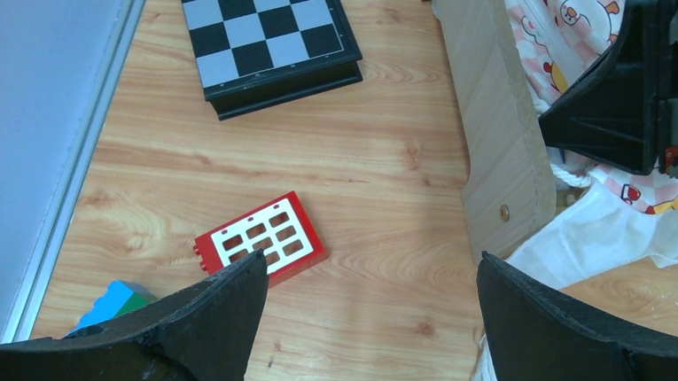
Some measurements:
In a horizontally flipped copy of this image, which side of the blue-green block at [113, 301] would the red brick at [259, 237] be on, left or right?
left
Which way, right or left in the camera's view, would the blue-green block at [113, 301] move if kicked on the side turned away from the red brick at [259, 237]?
right
